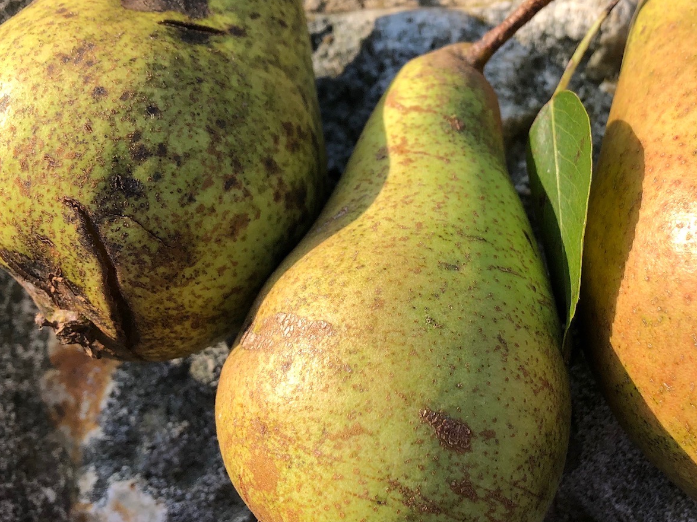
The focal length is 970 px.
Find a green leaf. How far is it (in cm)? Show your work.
Position in the image: (561, 191)
Edge pixels: (559, 94), (566, 344)
Apparent size = sqrt((566 - 559)^2 + (344 - 94)^2) = 250 px
Actual size ≈ 4.1 cm
Distance = focal length * actual size / apparent size = 970 * 4.1 / 250 = 15.9 cm
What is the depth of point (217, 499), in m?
0.182
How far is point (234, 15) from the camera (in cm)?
16.3
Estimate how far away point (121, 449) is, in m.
0.183
